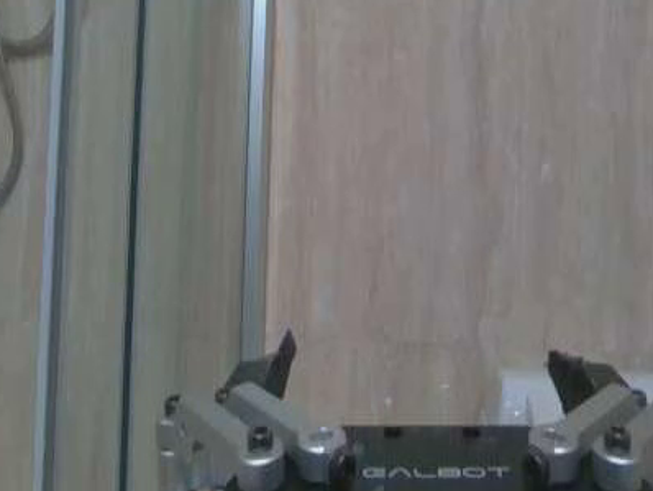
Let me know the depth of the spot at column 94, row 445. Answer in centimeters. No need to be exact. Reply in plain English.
The depth of the spot at column 94, row 445 is 50 cm.
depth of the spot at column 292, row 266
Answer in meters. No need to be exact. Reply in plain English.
The camera sees the spot at column 292, row 266 at a depth of 0.87 m.
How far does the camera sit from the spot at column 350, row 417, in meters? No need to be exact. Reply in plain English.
The spot at column 350, row 417 lies at roughly 0.84 m from the camera.
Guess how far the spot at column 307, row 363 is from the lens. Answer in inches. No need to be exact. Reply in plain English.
The spot at column 307, row 363 is at a depth of 34 in.
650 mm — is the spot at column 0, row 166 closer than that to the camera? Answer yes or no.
no
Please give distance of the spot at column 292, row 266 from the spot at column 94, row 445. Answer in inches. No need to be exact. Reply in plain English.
The Euclidean distance from the spot at column 292, row 266 to the spot at column 94, row 445 measures 16 in.
